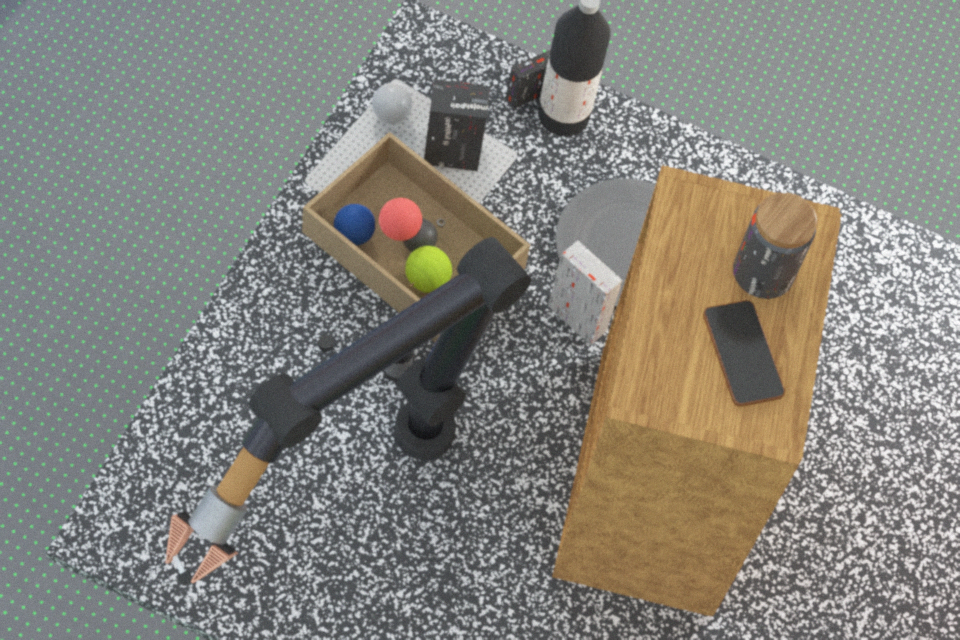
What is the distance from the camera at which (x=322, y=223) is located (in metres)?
3.098

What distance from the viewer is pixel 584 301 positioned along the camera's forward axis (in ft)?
10.004

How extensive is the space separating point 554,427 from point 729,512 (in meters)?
0.495

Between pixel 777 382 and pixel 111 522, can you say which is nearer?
pixel 777 382

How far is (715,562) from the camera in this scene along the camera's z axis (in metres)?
2.759

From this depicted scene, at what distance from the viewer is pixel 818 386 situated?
10.266 feet

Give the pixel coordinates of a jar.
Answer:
(775, 245)

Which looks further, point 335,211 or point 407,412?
point 335,211

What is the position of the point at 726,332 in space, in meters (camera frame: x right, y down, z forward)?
(0.313, 0.016, 2.524)

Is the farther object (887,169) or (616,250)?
(887,169)

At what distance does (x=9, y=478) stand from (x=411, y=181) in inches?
46.22

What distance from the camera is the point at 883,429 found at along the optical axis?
122.18 inches

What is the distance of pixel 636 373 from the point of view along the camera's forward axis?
249.3 centimetres

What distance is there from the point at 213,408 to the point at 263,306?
0.629 ft

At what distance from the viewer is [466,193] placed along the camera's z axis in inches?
123.99

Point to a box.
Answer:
[456,124]

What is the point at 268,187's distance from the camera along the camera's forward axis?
14.011 feet

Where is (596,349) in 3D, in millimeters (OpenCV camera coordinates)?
(183, 46, 3124)

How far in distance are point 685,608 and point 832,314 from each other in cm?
57.5
